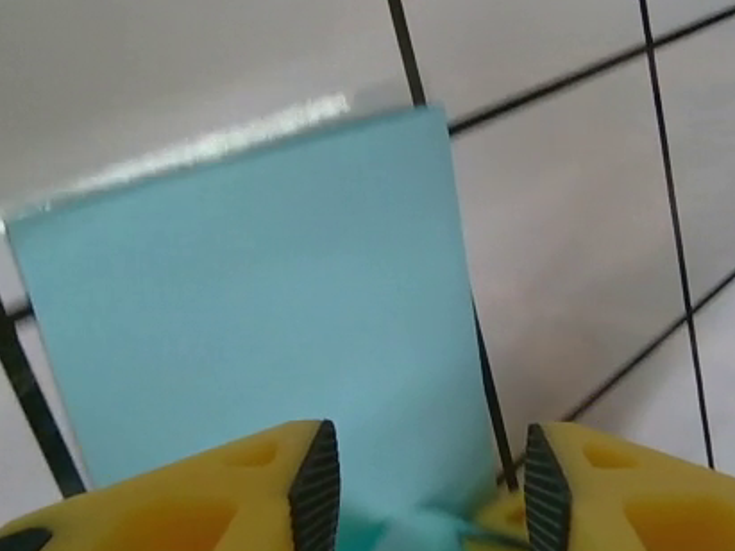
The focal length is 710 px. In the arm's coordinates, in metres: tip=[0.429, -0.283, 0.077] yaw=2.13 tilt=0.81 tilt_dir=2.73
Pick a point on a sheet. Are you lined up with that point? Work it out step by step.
Sheet: at (249, 301)
Spot straight below the gripper: (217, 352)
Gap right in the picture ≈ 0.007 m
Gap up in the picture ≈ 0.010 m
Picture right, in the arm's axes = (cos(yaw), sin(yaw)) = (cos(2.13), sin(2.13)) = (-0.531, 0.848)
Picture up, in the arm's axes = (-sin(yaw), cos(yaw)) = (-0.848, -0.531)
Move = gap right * picture right + gap up * picture up = 0.007 * (-0.531, 0.848) + 0.010 * (-0.848, -0.531) = (-0.012, 0.001) m
New position = tip + move = (0.429, -0.283) + (-0.012, 0.001) = (0.417, -0.282) m
Length of the move = sqrt((-0.012)^2 + 0.001^2) = 0.012 m
Lined up (within 0.02 m)? 0.012 < 0.02, so yes
